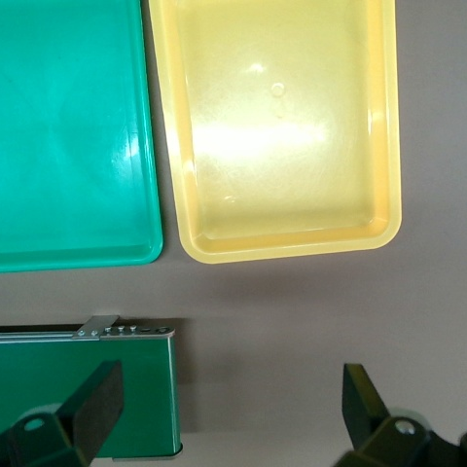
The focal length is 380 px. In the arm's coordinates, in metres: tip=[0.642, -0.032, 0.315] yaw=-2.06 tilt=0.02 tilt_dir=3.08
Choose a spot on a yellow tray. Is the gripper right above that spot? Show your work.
Yellow tray: pixel (278, 135)
Going straight down, the gripper lands at: (247, 252)
Gap right in the image ≈ 0.039 m
Gap up in the image ≈ 0.138 m
Image right, in the arm's axes = (cos(yaw), sin(yaw)) = (cos(-2.06), sin(-2.06)) = (-0.470, -0.883)
Image up, in the arm's axes = (-sin(yaw), cos(yaw)) = (0.883, -0.470)
Move = gap right × image right + gap up × image up = 0.039 × (-0.470, -0.883) + 0.138 × (0.883, -0.470) = (0.104, -0.099) m
Goal = tip + move = (0.642, -0.032) + (0.104, -0.099) = (0.746, -0.131) m
Distance to move = √(0.104² + (-0.099)²) = 0.144 m
Lined up (within 0.02 m)? 0.144 ≥ 0.02, so no
